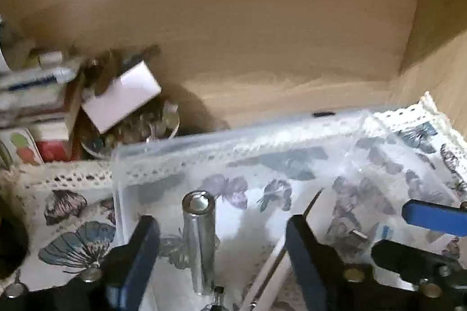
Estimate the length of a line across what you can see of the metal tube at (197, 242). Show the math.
True size ≈ 1.6 cm
Edges: (185, 243), (215, 242)
Apparent size = √((215 - 185)² + (243 - 242)²) = 30 px
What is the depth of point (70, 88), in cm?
21.0
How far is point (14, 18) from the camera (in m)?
0.208
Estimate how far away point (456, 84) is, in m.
0.312
